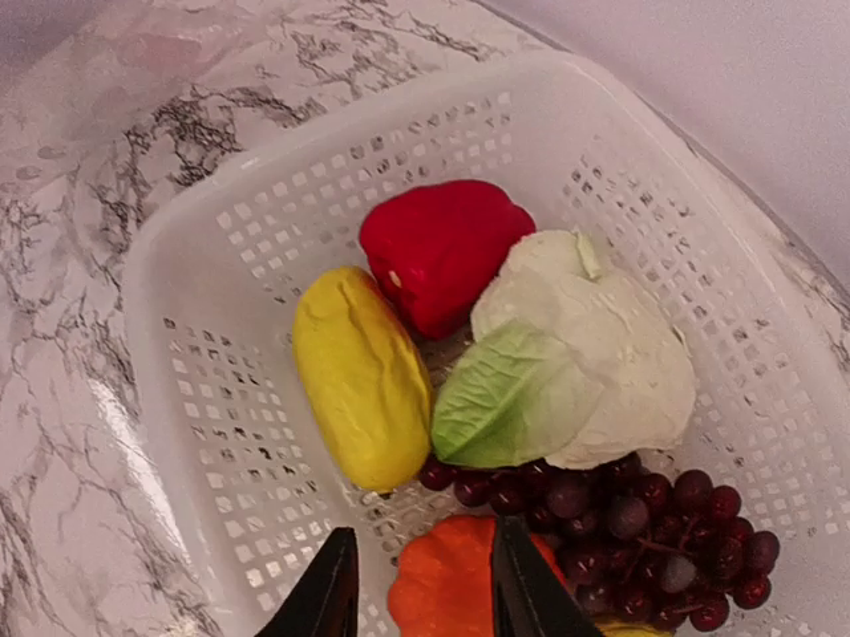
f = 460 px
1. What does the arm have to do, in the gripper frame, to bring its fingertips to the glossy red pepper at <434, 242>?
Right: 9 mm, then up: 26 mm, then forward: 141 mm.
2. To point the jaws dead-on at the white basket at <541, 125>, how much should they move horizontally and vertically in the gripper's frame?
Right: 71 mm, then up: 80 mm.
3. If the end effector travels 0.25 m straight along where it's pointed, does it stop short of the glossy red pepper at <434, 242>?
No.
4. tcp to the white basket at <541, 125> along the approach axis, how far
196 mm.
